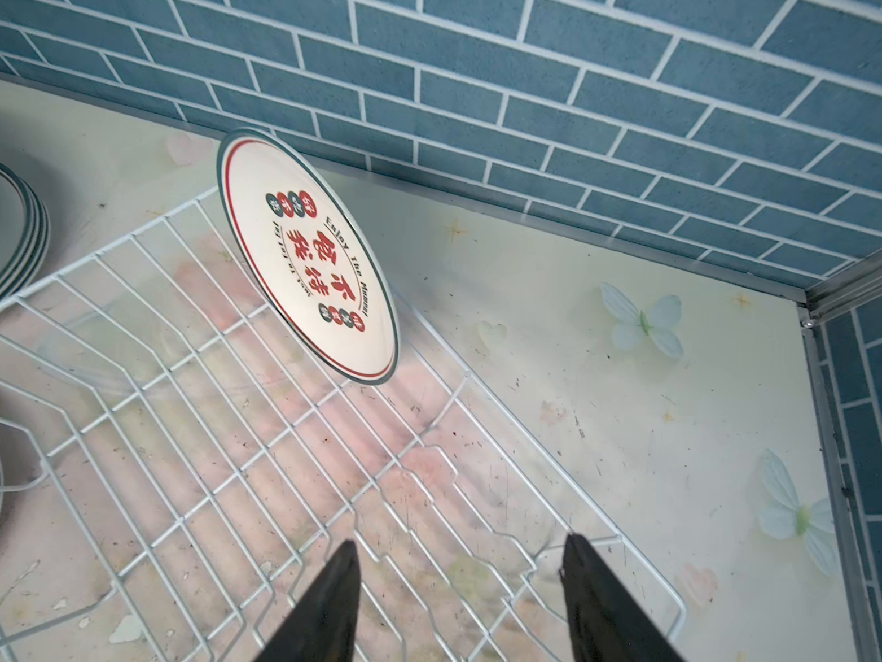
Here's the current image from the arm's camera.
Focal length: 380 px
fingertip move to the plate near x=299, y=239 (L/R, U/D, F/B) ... 12.5 cm left, 1.5 cm up, 25.2 cm forward
